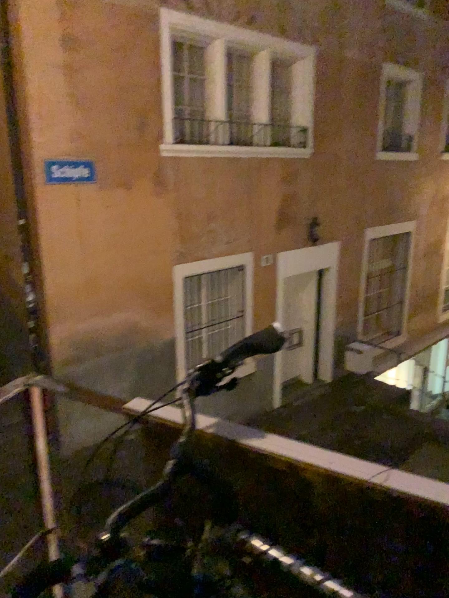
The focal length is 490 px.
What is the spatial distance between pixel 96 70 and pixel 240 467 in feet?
14.9

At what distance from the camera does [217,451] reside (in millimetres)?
966

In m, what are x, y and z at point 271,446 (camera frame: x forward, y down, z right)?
(0.90, 0.28, 0.09)

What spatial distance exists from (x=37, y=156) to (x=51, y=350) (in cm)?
184

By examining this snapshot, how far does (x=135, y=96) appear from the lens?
496cm

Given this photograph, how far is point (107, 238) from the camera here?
4.97 metres

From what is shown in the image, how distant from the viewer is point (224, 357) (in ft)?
2.92

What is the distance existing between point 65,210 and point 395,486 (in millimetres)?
4403

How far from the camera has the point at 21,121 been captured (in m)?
4.34

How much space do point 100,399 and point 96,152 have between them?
13.5 feet

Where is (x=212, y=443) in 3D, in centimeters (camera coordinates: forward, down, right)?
(95, 29, -2)

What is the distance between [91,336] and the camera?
4988 mm

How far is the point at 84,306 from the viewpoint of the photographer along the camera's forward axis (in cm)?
491

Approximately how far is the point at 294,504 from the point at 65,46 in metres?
4.58

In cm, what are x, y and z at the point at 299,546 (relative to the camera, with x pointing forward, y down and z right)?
(98, 50, 15)

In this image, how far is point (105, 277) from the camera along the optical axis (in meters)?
4.99

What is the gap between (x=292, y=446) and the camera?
88 cm
